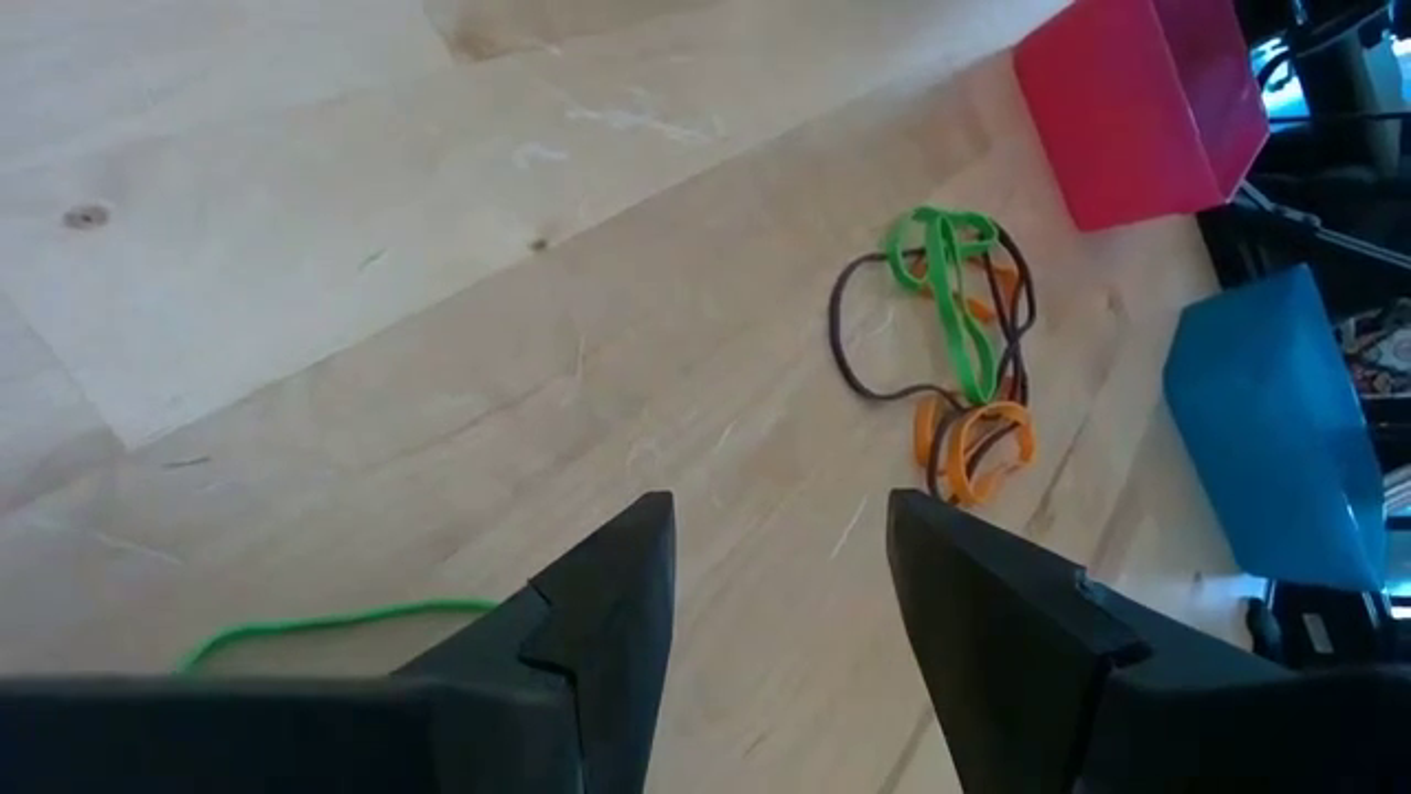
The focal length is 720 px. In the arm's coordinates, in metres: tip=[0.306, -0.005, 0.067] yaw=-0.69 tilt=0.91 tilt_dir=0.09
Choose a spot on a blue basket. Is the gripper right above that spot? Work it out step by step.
Blue basket: pixel (1262, 395)
Spot straight below the gripper: (539, 545)
Gap right in the image ≈ 0.409 m
Gap up in the image ≈ 0.091 m
Image right, in the arm's axes = (cos(yaw), sin(yaw)) = (cos(-0.69), sin(-0.69)) = (0.771, -0.637)
Image up, in the arm's axes = (-sin(yaw), cos(yaw)) = (0.637, 0.771)
Move = gap right × image right + gap up × image up = 0.409 × (0.771, -0.637) + 0.091 × (0.637, 0.771) = (0.373, -0.190) m
New position = tip + move = (0.306, -0.005) + (0.373, -0.190) = (0.679, -0.195) m
Length of the move = √(0.373² + (-0.190)²) = 0.419 m
Lined up (within 0.02 m)? 0.419 ≥ 0.02, so no
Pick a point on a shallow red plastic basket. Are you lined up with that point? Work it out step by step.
Shallow red plastic basket: pixel (1138, 87)
Spot straight below the gripper: (539, 545)
Gap right in the image ≈ 0.270 m
Gap up in the image ≈ 0.221 m
Image right, in the arm's axes = (cos(yaw), sin(yaw)) = (cos(-0.69), sin(-0.69)) = (0.771, -0.637)
Image up, in the arm's axes = (-sin(yaw), cos(yaw)) = (0.637, 0.771)
Move = gap right × image right + gap up × image up = 0.270 × (0.771, -0.637) + 0.221 × (0.637, 0.771) = (0.349, -0.002) m
New position = tip + move = (0.306, -0.005) + (0.349, -0.002) = (0.655, -0.007) m
Length of the move = √(0.349² + (-0.002)²) = 0.349 m
Lined up (within 0.02 m)? 0.349 ≥ 0.02, so no
